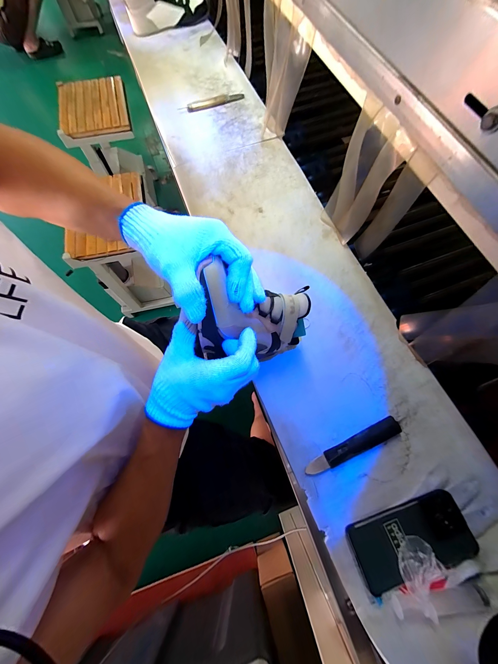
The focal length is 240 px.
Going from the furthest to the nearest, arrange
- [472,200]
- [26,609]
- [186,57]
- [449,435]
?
[186,57], [449,435], [472,200], [26,609]

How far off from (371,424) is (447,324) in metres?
0.197

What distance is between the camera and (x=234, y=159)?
0.622 meters

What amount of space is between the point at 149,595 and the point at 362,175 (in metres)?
1.259

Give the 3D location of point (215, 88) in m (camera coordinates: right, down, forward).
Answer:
(-0.100, -0.729, 0.729)

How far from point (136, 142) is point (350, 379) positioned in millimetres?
2193

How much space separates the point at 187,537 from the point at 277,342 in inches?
37.10

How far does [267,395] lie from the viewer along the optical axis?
1.418 feet

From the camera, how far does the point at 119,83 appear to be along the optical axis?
1.151 metres

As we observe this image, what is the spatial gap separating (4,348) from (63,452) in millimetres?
97

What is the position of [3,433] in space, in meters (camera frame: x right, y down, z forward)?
(-0.170, 0.070, 0.169)

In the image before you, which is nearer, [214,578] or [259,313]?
[259,313]

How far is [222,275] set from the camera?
28.8 cm

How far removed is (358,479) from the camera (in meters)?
0.381

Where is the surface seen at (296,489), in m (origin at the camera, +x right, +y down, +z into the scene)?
(0.075, 0.251, 0.387)

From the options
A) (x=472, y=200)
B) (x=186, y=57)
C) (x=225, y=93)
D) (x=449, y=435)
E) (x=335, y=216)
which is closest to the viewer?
(x=472, y=200)

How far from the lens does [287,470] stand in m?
0.393

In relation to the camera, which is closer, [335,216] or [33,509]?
[33,509]

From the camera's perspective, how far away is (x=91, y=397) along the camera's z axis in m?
0.242

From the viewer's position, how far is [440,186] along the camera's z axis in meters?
0.320

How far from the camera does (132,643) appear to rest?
0.627 m

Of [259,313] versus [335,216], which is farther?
[335,216]

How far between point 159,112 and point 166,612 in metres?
1.454
